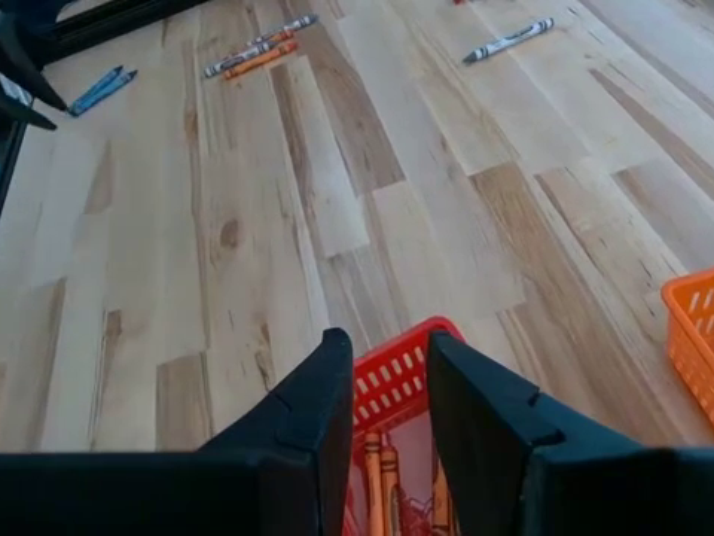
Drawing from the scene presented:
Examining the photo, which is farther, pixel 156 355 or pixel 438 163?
pixel 438 163

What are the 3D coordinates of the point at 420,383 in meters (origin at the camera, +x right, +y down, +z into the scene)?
(0.035, 0.065, 0.271)

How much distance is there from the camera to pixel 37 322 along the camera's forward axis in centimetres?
39.8

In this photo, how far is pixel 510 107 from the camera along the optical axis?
1.334 ft

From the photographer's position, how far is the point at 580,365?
27.8 cm

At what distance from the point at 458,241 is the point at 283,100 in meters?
0.256

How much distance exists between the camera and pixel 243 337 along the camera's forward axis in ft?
1.124

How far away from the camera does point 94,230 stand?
1.470 ft

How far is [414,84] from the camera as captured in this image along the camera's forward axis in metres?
0.454

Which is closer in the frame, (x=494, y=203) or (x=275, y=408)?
(x=275, y=408)

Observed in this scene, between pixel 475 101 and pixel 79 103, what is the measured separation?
1.557 feet

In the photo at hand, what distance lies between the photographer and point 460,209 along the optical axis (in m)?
0.360

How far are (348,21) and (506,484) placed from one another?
1.870 ft

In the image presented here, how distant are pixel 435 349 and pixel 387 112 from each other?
38.0cm

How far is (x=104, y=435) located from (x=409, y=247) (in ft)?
0.817

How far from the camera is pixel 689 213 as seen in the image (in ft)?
1.031

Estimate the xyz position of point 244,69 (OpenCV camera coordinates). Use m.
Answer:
(-0.127, -0.224, 0.538)

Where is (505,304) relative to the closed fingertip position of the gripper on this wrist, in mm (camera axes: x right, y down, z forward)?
(86, 5, 201)

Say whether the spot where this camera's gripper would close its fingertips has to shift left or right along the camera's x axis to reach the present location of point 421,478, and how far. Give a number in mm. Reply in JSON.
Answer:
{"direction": "right", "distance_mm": 26}

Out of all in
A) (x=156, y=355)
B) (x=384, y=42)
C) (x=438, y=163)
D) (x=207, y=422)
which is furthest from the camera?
(x=384, y=42)

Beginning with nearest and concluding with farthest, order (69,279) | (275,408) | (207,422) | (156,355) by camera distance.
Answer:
(275,408) < (207,422) < (156,355) < (69,279)

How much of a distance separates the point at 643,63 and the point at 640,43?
2.6 centimetres

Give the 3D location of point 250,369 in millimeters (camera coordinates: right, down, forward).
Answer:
(-73, 69, 327)

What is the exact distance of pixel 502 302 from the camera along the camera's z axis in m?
0.311

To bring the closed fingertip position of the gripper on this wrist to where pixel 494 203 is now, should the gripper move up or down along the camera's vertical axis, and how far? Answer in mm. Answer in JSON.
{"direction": "up", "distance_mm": 66}

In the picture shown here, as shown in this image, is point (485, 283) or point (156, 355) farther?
point (156, 355)

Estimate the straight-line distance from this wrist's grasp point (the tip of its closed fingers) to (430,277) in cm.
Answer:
22.9
